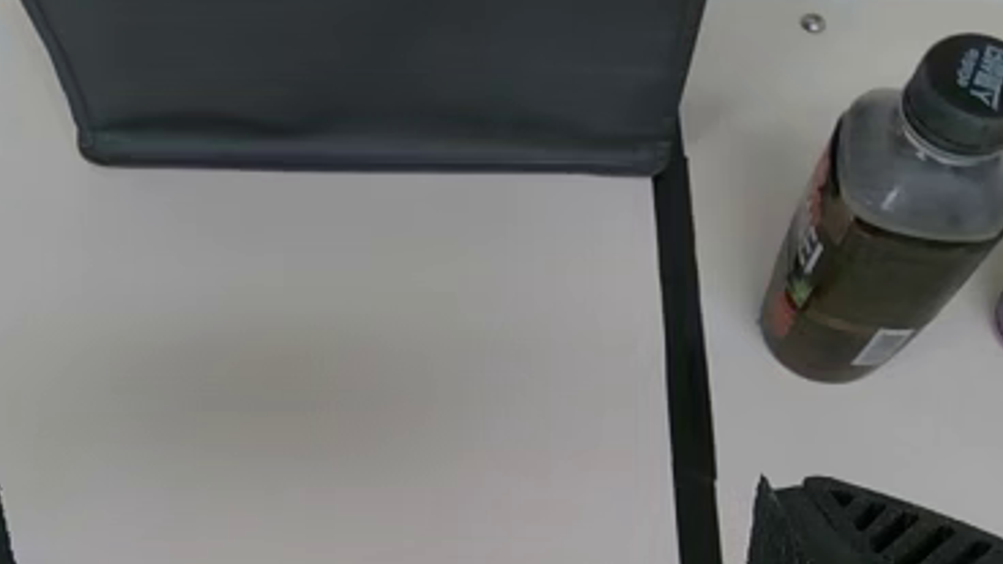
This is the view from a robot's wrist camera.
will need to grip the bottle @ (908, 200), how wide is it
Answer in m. 0.069 metres wide.
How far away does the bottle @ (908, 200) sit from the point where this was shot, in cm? It's 38.3 centimetres away.
